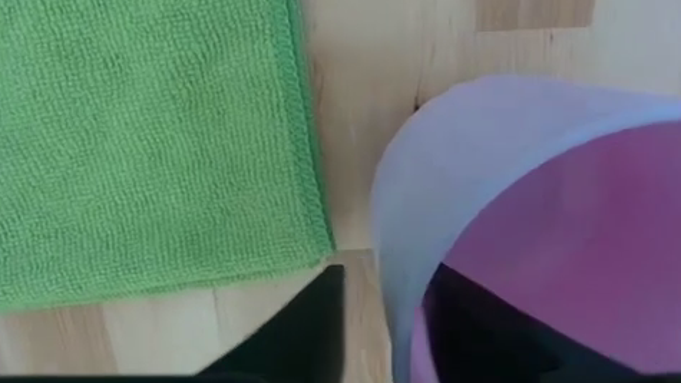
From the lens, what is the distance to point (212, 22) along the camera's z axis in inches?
5.64

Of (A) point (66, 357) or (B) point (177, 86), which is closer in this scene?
(B) point (177, 86)

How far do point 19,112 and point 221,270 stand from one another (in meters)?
0.08

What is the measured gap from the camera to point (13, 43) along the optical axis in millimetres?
142

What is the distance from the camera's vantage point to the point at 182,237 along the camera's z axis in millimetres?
163

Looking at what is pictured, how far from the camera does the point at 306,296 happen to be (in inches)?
3.38

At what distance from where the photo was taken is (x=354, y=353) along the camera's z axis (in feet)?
0.65

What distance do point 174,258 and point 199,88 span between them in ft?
0.20

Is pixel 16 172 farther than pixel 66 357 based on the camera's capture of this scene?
No

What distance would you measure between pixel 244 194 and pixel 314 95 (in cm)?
4.3

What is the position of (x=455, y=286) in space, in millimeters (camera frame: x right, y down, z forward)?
(22, 19, 90)

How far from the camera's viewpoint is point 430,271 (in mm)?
82

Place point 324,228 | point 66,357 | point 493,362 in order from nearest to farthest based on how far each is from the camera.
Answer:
point 493,362 → point 324,228 → point 66,357

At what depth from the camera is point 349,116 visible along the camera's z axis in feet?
0.55

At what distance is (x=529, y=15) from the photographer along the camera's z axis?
0.16 m

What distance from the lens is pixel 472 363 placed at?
76 mm

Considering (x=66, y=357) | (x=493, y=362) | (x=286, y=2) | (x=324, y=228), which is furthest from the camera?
(x=66, y=357)

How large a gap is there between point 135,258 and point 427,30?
0.426ft

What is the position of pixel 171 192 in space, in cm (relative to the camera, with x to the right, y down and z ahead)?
(-5.8, 0.1, 15.8)

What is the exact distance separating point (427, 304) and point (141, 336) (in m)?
0.14

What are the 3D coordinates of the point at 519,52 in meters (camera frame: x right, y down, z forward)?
(0.063, -0.049, 0.163)

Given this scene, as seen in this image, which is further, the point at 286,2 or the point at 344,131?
the point at 344,131

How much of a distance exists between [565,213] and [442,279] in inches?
3.68
